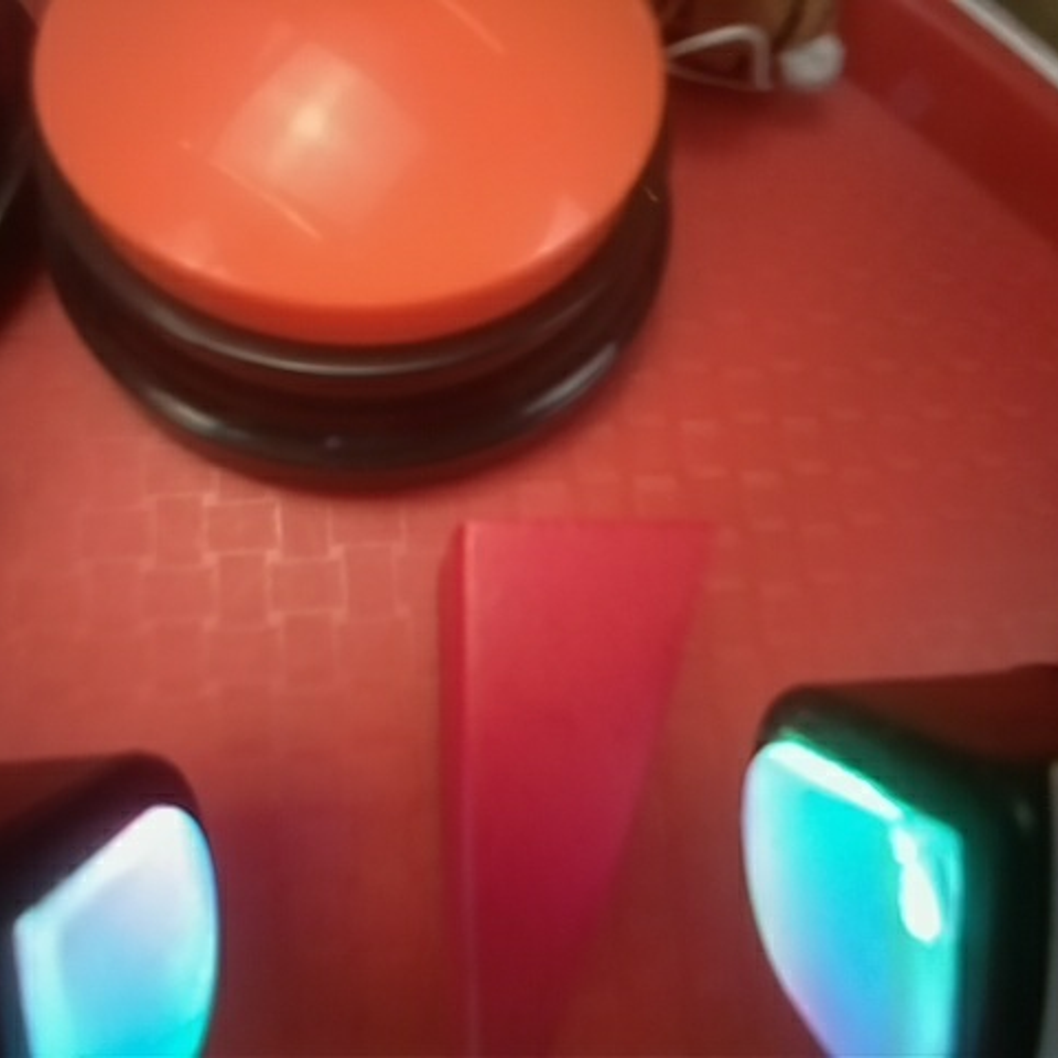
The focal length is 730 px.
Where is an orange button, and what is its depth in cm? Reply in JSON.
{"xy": [329, 170], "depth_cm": 7.4}
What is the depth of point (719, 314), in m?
0.114
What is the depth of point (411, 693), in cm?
9.5
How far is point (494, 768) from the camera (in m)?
0.072
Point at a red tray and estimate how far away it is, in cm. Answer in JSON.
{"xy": [931, 369], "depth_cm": 11.7}
